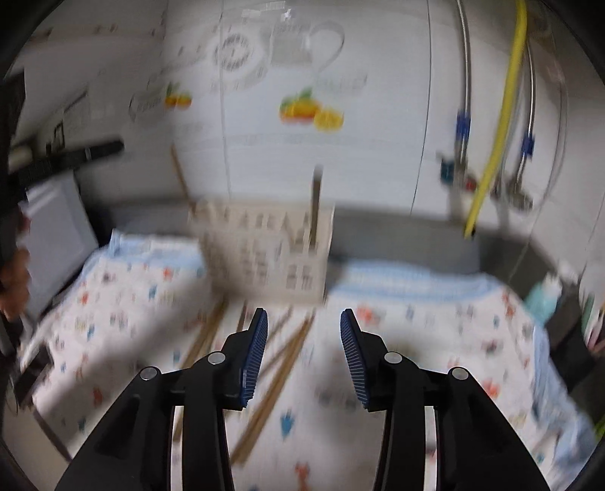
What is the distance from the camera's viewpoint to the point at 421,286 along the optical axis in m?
0.383

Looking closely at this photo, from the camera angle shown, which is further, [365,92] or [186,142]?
[186,142]

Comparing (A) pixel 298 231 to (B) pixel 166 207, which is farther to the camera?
(B) pixel 166 207

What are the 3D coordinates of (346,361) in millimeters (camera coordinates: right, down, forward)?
(57, 135, 276)

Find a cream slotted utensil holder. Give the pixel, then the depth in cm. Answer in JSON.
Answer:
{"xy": [265, 249], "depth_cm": 28.9}

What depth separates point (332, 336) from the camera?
309 millimetres

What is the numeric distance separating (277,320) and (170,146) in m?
0.379

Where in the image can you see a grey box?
[57,227]

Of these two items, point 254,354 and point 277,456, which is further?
point 277,456

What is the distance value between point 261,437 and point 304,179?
37.6cm

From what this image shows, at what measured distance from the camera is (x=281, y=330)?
31.7cm

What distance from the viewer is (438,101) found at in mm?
253

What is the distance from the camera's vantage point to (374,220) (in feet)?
1.223

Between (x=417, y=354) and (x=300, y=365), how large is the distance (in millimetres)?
162

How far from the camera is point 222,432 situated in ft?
0.155

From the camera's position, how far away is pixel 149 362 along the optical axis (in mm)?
256

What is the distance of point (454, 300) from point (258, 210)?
0.369 m

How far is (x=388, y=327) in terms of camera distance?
1.040ft

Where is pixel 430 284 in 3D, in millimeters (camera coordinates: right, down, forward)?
(239, 51, 386)
